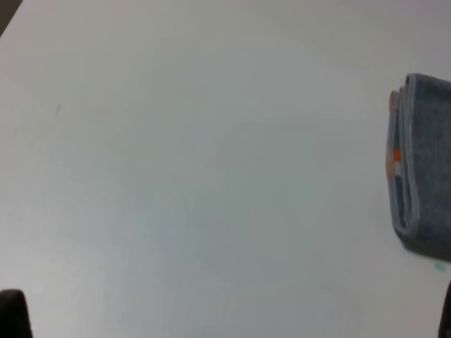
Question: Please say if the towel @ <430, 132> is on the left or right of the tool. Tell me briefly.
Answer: It's right for the towel @ <430, 132>.

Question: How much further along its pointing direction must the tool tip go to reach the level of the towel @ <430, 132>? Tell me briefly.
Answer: 31.2 cm ahead.

